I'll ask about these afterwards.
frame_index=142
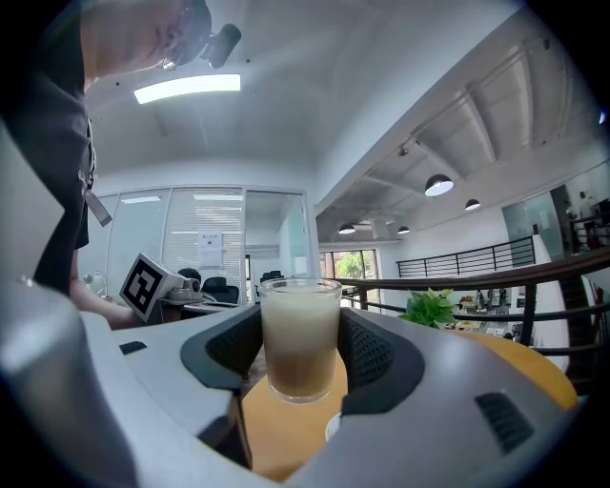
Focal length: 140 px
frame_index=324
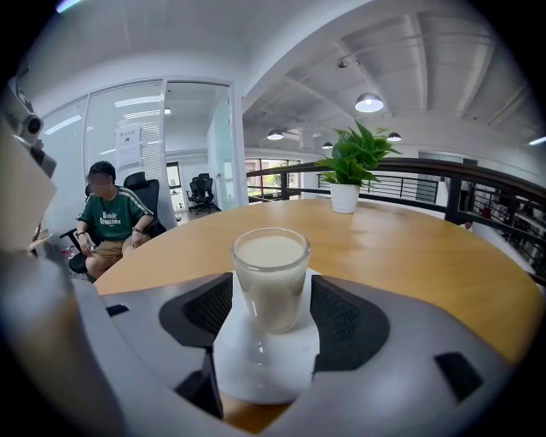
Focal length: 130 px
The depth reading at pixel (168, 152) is 10.8 feet.
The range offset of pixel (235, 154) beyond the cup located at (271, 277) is 5.5 feet.
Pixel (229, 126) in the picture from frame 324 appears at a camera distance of 5.4 feet.
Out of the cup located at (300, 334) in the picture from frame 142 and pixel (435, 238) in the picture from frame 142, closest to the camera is the cup located at (300, 334) in the picture from frame 142.
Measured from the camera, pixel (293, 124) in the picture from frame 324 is 15.6 feet away.
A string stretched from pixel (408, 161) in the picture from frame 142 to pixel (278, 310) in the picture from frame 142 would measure 15.5 feet.
